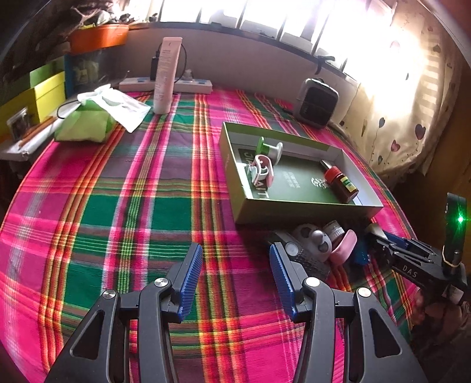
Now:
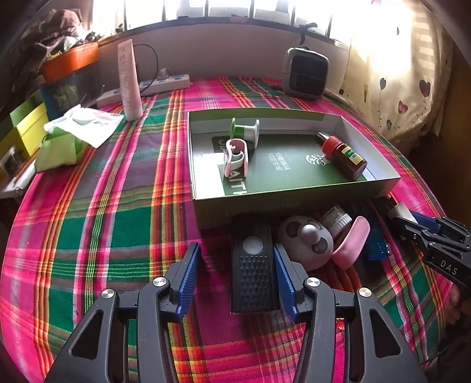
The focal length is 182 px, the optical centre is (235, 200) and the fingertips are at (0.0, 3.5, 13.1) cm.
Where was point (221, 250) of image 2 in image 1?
[253, 241]
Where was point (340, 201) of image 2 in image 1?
[336, 217]
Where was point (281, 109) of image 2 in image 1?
[295, 135]
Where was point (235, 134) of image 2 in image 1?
[262, 151]
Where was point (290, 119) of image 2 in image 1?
[302, 145]
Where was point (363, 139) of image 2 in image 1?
[357, 171]
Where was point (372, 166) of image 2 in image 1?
[362, 194]
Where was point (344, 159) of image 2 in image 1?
[342, 186]
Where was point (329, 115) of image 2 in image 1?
[332, 147]
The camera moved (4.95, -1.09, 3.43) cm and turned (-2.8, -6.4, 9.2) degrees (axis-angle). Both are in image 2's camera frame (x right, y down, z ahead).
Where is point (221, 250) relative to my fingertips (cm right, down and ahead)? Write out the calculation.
In image 1: (253, 241)
Lens distortion: small
Without the rotation = (253, 241) rotated by (2.8, 6.4, -9.2) degrees = (279, 227)
Disparity in x = 279 - 221 = 58 px
Pixels from centre = 279 - 235 = 44 px
Depth = (focal length · move right - pixels from centre · move ahead) / disparity = (182 · 4.95 - 44 · 3.43) / 58 = (900.9 - 150.92) / 58 = 749.98 / 58 = 12.9 cm
Right of the camera = (x - centre x) · depth / focal length = (221 - 235) · 12.9 / 182 = -1.0 cm
Down from the camera = (y - centre y) · depth / focal length = (250 - 200) · 12.9 / 182 = 3.5 cm
Offset = (right, down, depth) - fingertips = (-1.0, 3.5, 12.9) - (0.0, 3.5, 13.1) = (-1.0, 0.0, -0.2) cm
Between the fingers? yes
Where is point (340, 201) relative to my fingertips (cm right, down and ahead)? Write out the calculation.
In image 1: (336, 217)
Lens distortion: too large to triangulate
Estimated depth ≈ 15.1 cm
Right of the camera ≈ 10.0 cm
Down from the camera ≈ 0.1 cm
Offset = (right, down, depth) - fingertips = (10.0, 0.1, 15.1) - (0.0, 3.5, 13.1) = (10.0, -3.4, 2.0) cm
Between the fingers? no
